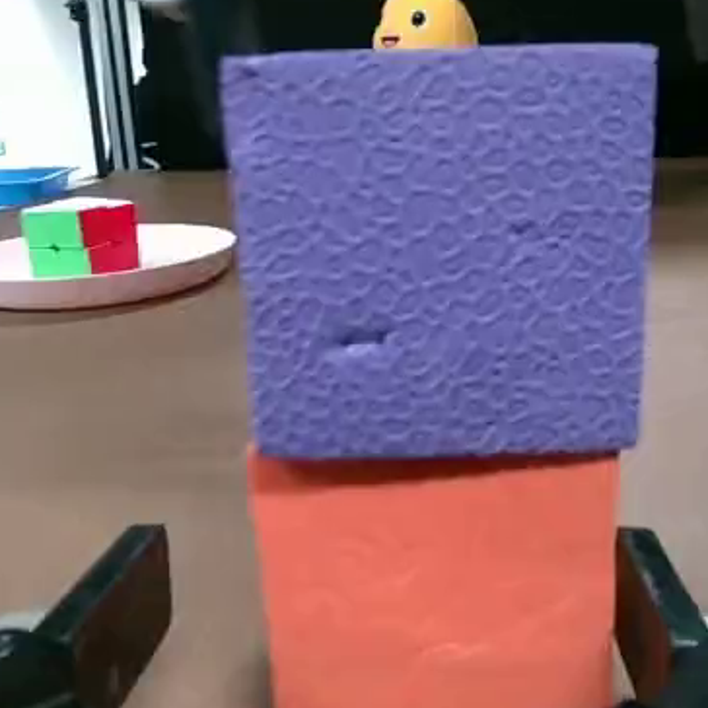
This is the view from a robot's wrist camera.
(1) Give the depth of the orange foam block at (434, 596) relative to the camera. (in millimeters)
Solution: 125
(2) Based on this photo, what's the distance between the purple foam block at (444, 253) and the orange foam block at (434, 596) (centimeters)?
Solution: 6
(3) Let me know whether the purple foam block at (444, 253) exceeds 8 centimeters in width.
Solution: no
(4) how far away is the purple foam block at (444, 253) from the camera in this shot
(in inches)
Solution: 4
